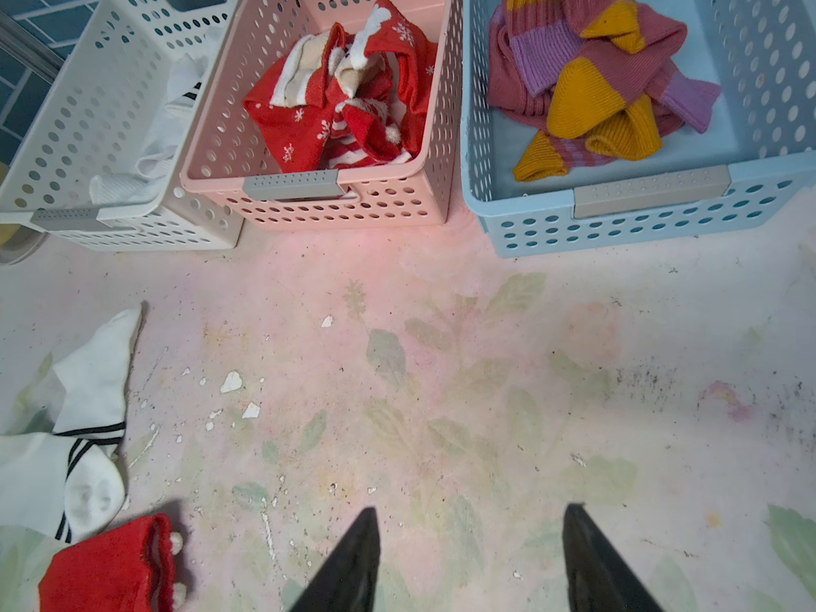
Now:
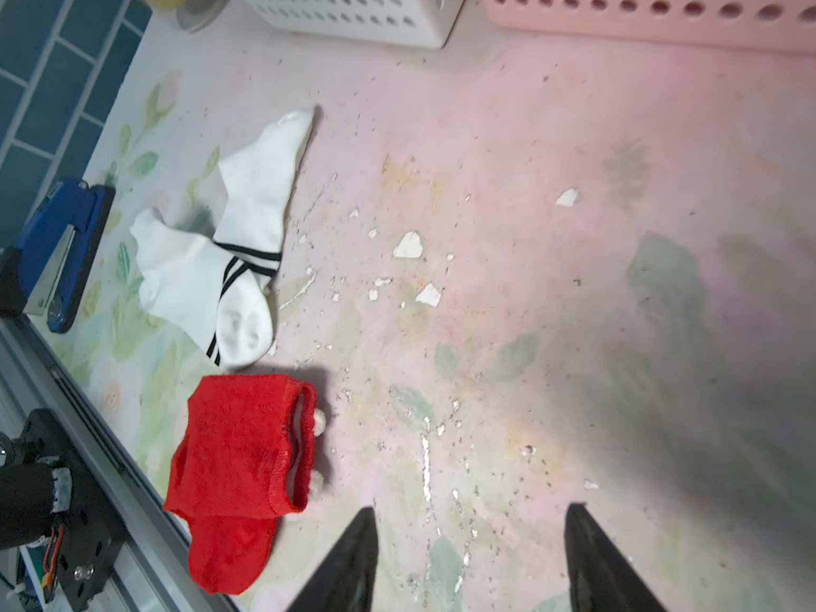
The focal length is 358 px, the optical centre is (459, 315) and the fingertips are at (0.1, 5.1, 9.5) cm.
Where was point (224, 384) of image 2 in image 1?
[79, 551]
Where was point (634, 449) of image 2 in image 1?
[389, 456]
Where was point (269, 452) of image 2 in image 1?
[131, 588]
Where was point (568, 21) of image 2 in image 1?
[305, 225]
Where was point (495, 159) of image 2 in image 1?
[281, 309]
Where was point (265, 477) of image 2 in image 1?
[128, 607]
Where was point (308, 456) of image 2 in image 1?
[169, 573]
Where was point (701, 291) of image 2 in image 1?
[403, 353]
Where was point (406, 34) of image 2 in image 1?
[206, 245]
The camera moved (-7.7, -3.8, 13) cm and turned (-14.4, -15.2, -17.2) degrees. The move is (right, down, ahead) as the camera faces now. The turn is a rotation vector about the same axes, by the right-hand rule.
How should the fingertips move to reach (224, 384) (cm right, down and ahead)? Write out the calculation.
Match in image 1: (79, 551)
Lens distortion: small, but non-square pixels can throw off triangulation
Depth by eye ~ 24.9 cm
Right of the camera ~ -16.4 cm
Down from the camera ~ 4.5 cm
From the fingertips = (right, down, depth) - fingertips = (-16.4, 4.5, 24.9) - (0.1, 5.1, 9.5) = (-16.5, -0.6, 15.4) cm
Would the fingertips close on that exact spot? no
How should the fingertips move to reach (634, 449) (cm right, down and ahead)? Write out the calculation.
Match in image 1: (389, 456)
Lens distortion: small
With the camera's turn undone = (389, 456) rotated by (14.4, 15.2, 17.2) degrees = (463, 347)
Disparity in x = 463 - 634 = -171 px
Pixels from centre = 463 - 459 = 4 px
Depth = (focal length * move right - pixels from centre * move ahead) / disparity = (358 * (-7.7) - 4 * 13) / (-171) = (-2756.6 - 52) / (-171) = -2808.6 / (-171) = 16.4 cm
Right of the camera ~ 8.0 cm
Down from the camera ~ 5.7 cm
From the fingertips = (right, down, depth) - fingertips = (8.0, 5.7, 16.4) - (0.1, 5.1, 9.5) = (7.9, 0.6, 6.9) cm
Would the fingertips close on that exact spot? no
